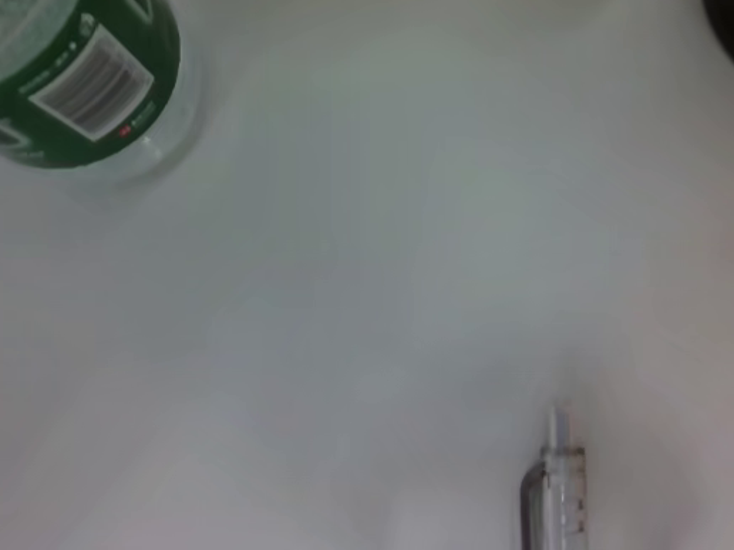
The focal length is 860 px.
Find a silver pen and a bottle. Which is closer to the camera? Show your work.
Silver pen: pixel (551, 500), depth ≈ 20.9 cm
Bottle: pixel (29, 26), depth ≈ 15.9 cm
Compare the depths: 15.9 < 20.9
Closer to the camera: bottle
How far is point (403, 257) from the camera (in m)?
0.23
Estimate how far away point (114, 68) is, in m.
0.18
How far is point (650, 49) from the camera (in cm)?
23.5
